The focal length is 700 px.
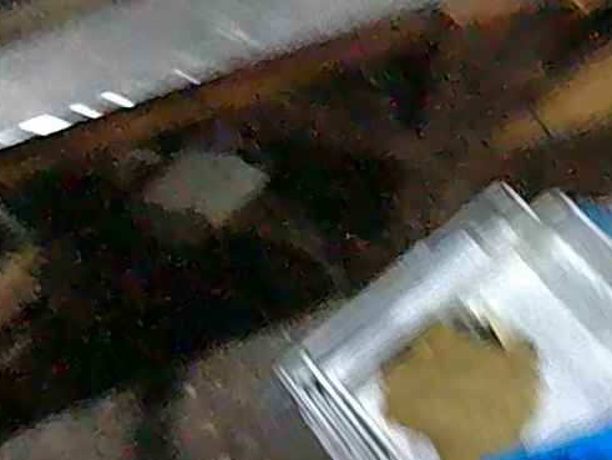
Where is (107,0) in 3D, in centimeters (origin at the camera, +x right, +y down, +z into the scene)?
(-22.0, -25.5, 78.5)

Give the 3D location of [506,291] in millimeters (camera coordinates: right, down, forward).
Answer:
(250, 76, 863)

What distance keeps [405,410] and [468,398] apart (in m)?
0.076

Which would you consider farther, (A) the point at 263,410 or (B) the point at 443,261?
(A) the point at 263,410

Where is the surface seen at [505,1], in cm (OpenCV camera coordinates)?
(25.3, -28.8, 88.7)

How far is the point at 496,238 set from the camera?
0.879 meters

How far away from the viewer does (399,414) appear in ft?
2.731

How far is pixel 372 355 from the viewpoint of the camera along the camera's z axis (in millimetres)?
864

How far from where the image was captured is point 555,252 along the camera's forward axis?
2.796 ft

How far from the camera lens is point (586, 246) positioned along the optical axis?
839mm

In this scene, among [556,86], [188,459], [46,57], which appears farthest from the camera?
[188,459]

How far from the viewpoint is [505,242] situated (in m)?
0.876

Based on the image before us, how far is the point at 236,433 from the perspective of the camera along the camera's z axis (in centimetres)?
146.6

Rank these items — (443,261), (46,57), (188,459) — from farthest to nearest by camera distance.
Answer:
(188,459) > (443,261) > (46,57)

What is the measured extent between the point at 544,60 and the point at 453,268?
378 millimetres

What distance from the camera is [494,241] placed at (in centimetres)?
88.0

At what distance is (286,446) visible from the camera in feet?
4.780

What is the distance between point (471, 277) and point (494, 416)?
174mm

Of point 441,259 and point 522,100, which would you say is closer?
point 441,259

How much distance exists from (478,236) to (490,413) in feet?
0.728

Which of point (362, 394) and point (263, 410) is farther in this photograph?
point (263, 410)

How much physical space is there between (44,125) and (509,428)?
61.5cm
